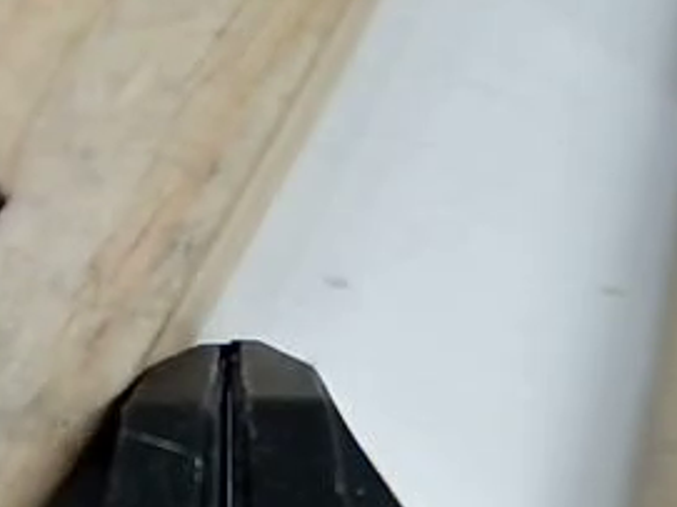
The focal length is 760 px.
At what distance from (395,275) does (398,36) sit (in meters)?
0.040

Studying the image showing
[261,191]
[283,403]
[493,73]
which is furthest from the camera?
[493,73]

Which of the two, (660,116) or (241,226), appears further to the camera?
(660,116)

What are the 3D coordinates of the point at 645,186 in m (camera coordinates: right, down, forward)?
(0.049, -0.010, 0.131)

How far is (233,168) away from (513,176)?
0.162ft

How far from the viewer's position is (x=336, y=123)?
116mm

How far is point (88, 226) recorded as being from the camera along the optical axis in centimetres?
8.0

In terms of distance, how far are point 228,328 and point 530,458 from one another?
0.148ft

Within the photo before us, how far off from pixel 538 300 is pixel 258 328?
0.141 ft

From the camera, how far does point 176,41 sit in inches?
3.66

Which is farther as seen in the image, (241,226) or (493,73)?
(493,73)

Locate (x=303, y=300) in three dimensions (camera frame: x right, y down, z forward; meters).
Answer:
(-0.005, 0.007, 0.105)

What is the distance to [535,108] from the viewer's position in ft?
0.414

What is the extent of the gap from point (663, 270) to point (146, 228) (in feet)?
0.274

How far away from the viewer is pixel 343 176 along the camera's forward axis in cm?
11.3

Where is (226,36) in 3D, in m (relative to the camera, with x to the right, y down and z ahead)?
(-0.014, -0.027, 0.096)

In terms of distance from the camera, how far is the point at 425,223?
0.378 ft

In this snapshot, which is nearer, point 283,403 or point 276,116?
point 283,403

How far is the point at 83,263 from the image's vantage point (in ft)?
0.256

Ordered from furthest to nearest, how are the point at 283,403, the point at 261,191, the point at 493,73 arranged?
the point at 493,73, the point at 261,191, the point at 283,403

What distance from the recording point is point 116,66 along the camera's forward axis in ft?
0.290

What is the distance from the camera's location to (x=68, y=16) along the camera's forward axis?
0.089 metres

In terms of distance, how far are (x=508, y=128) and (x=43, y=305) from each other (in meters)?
0.078
